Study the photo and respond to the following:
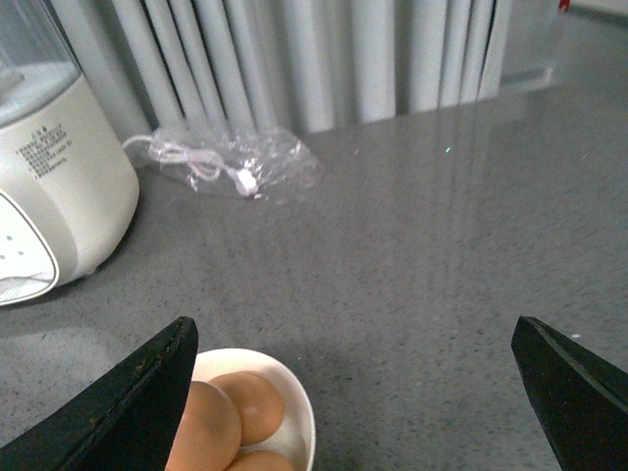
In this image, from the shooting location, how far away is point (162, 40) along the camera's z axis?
485 millimetres

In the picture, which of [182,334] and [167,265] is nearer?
[182,334]

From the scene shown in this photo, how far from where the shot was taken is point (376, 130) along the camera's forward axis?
57.8 centimetres

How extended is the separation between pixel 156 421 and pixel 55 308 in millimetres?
368

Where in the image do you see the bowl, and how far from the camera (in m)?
[299,417], 0.226 m

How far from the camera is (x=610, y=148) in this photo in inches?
17.92

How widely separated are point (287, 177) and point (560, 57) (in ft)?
1.654

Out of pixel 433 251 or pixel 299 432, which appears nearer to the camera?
pixel 299 432

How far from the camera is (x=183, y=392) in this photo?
9.3cm

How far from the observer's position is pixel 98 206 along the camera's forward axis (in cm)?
37.2

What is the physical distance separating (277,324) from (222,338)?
46 mm

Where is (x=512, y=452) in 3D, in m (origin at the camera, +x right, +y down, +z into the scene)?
(0.116, 0.125, 0.227)

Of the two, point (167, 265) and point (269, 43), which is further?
point (269, 43)

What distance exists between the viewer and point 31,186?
0.313m

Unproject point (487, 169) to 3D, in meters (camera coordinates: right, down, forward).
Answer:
(0.204, -0.084, 0.461)

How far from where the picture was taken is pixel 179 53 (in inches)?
19.64

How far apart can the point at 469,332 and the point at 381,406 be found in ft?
0.296

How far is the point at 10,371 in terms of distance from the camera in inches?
12.77
